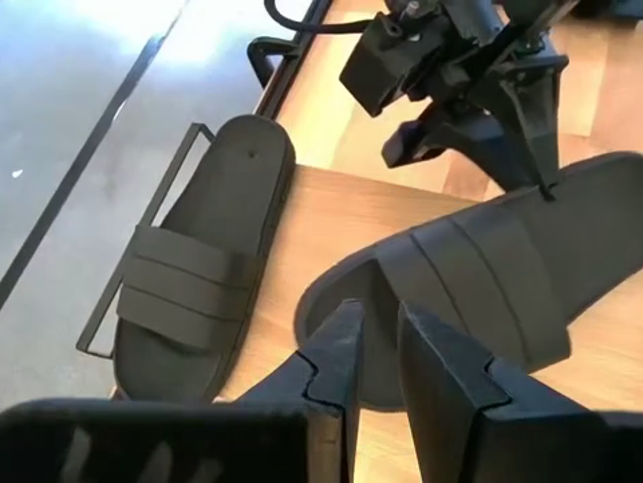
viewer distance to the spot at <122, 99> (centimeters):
198.4
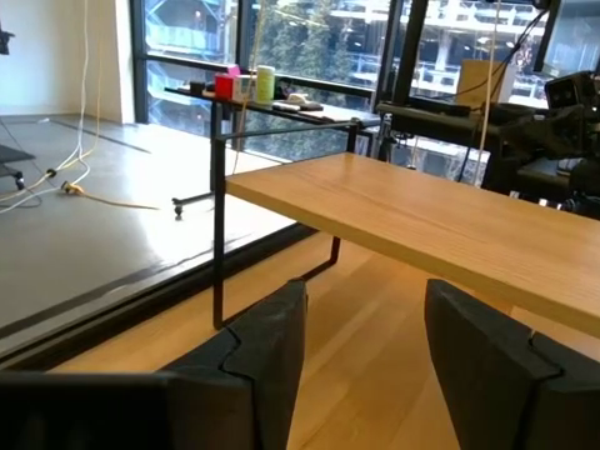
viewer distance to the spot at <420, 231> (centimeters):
21.8
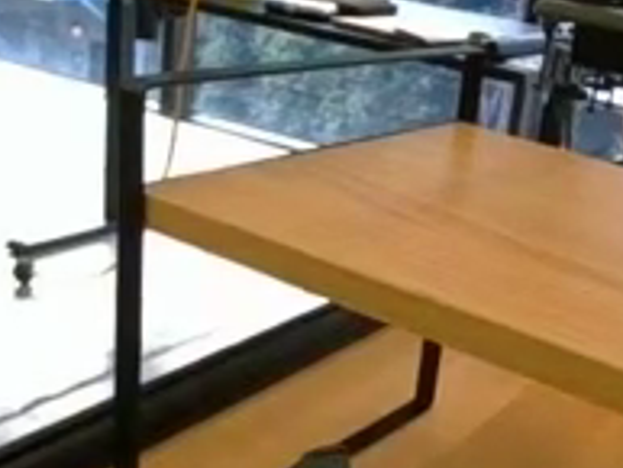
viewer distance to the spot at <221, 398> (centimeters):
50.8
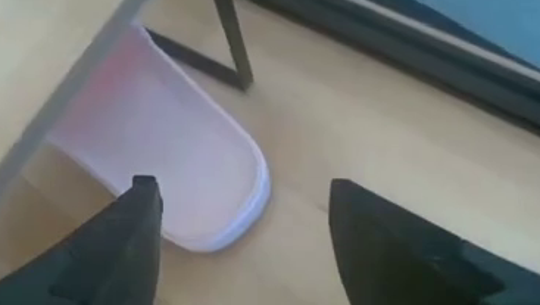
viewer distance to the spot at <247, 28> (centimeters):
32.5
